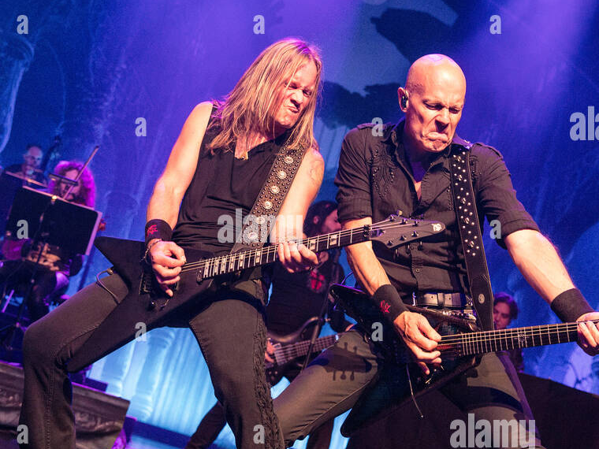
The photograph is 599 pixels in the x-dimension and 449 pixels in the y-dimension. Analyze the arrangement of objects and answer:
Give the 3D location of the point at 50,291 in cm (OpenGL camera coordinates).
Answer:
(-222, -60, -618)

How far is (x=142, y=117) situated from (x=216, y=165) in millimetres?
8269

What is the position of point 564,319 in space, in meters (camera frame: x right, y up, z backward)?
(1.03, -0.37, -2.81)

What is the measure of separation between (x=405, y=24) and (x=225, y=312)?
10.3 meters

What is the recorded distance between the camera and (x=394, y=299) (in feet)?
9.44

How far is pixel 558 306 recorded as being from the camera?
286 centimetres

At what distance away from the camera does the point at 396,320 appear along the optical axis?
9.26ft

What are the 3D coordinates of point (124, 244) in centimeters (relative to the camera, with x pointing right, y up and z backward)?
(-71, -8, -284)

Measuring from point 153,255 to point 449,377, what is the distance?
1.26 m

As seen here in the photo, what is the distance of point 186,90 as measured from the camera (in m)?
11.3

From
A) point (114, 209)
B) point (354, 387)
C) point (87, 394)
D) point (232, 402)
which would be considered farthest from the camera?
point (114, 209)

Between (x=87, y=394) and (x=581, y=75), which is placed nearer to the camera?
(x=87, y=394)

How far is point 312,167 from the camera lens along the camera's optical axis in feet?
10.0

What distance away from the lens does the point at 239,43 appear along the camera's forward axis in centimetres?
1149

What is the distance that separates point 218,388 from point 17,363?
385cm

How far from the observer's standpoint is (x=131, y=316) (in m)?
2.70

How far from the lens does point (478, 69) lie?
11.9 m

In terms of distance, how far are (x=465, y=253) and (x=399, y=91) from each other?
2.85ft

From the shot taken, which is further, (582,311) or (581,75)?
(581,75)

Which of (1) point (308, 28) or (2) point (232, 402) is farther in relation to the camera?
(1) point (308, 28)

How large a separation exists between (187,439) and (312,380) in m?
8.04

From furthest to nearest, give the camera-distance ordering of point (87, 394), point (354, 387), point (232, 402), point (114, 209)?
1. point (114, 209)
2. point (87, 394)
3. point (354, 387)
4. point (232, 402)

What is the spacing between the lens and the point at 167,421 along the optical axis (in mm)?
10517
